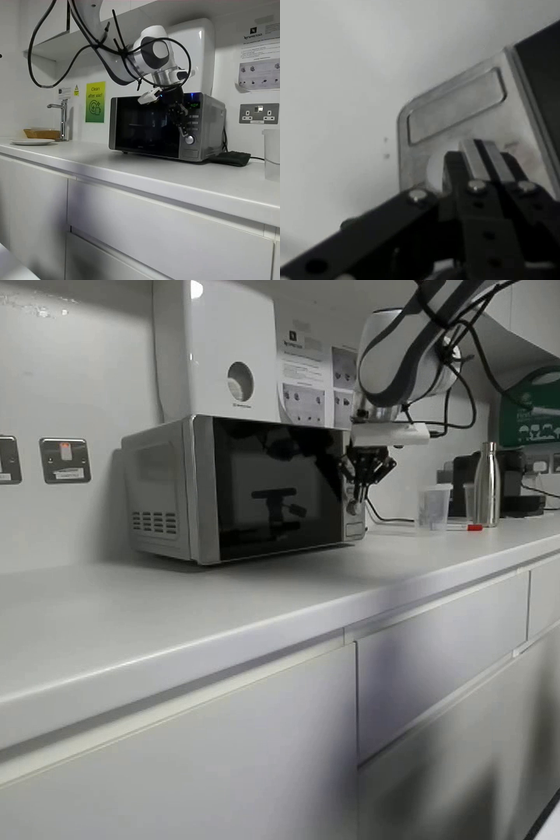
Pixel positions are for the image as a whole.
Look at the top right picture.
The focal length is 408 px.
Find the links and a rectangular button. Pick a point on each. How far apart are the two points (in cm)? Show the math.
Links: pixel (351, 240), depth ~ 10.3 cm
Rectangular button: pixel (457, 106), depth ~ 22.9 cm
Offset across the image ~ 6.4 cm
Depth offset = 22.9 - 10.3 = 12.6 cm
Straight-line distance = sqrt(offset across the image**2 + depth offset**2) = sqrt(6.4**2 + 12.6**2) = 14.1 cm
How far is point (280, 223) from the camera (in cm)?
38.7
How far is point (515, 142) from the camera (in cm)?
19.0
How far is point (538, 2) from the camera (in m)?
0.230
